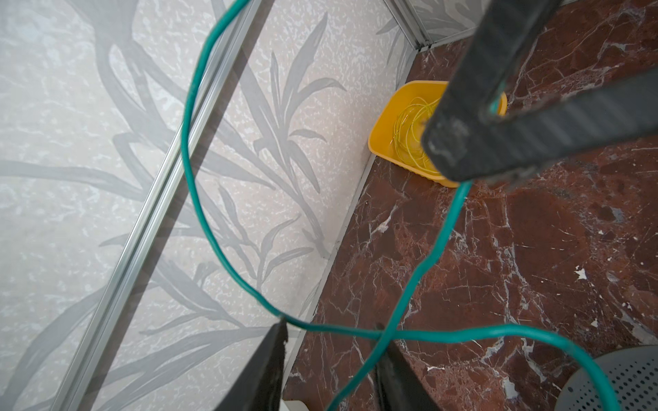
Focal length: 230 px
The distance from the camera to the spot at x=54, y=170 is 31.1 centimetres.
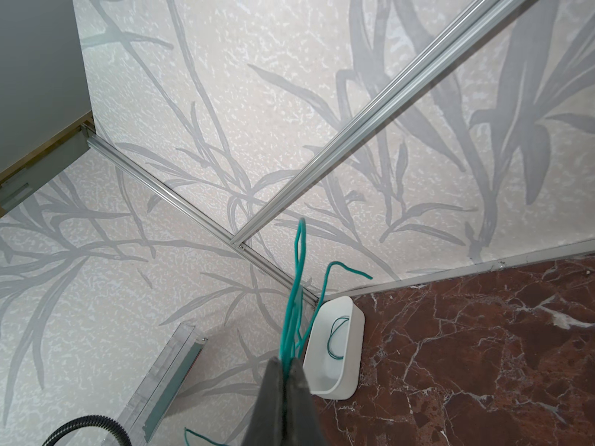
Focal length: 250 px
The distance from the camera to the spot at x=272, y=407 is 6.7 centimetres.
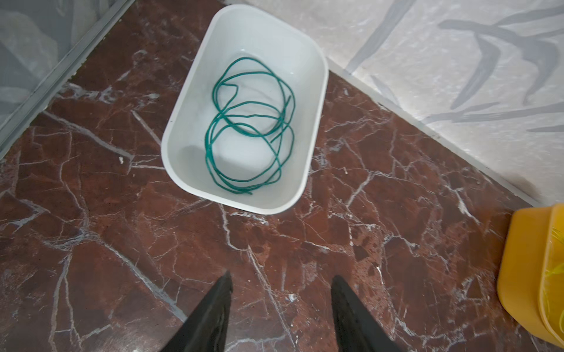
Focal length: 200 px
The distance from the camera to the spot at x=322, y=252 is 30.3 centimetres.
